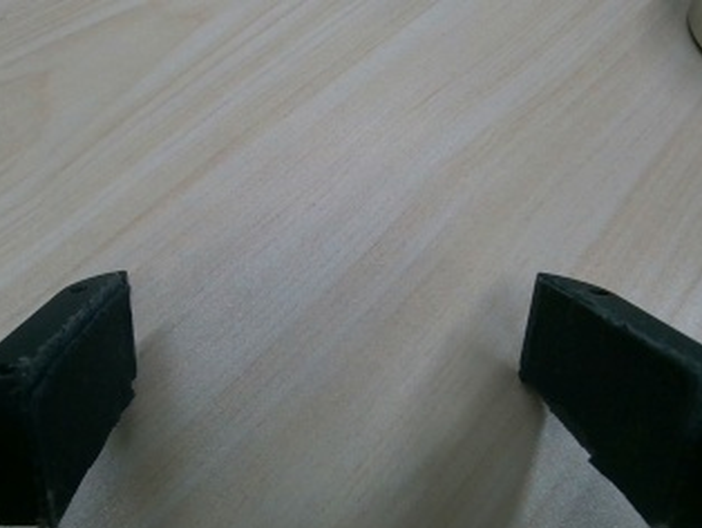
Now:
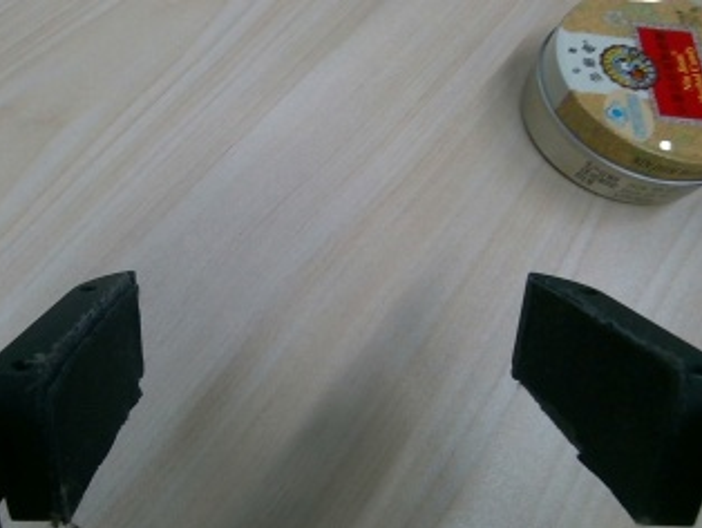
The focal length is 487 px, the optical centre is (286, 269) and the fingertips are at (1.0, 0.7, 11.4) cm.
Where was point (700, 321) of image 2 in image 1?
out of view
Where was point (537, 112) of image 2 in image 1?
out of view
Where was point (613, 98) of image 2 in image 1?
out of view
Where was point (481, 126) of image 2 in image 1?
[645, 40]
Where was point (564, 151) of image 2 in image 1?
out of view
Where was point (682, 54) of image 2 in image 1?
out of view
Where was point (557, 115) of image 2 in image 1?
out of view
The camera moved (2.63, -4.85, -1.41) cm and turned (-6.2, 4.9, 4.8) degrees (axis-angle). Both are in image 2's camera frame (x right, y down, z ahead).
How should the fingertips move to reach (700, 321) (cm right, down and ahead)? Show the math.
Same point in image 1: out of view, so can't triangulate
Depth by eye: about 14.5 cm
Right of the camera: about 12.5 cm
Down from the camera: about 1.6 cm
Offset = (right, down, depth) - fingertips = (12.5, 1.6, 14.5) - (1.0, 0.7, 11.4) = (11.5, 0.9, 3.1) cm
If I closed now, would that point be between the fingertips? no
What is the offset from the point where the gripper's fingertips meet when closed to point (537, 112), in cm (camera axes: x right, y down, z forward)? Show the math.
Same point in image 1: out of view, so can't triangulate
Depth by eye: about 15.8 cm
Right of the camera = (x - centre x) * depth / focal length = (537 - 286) * 15.8 / 487 = 8.1 cm
Down from the camera = (y - centre y) * depth / focal length = (112 - 269) * 15.8 / 487 = -5.1 cm
Offset = (right, down, depth) - fingertips = (8.1, -5.1, 15.8) - (1.0, 0.7, 11.4) = (7.1, -5.8, 4.4) cm
If I closed now, would that point be between the fingertips? no
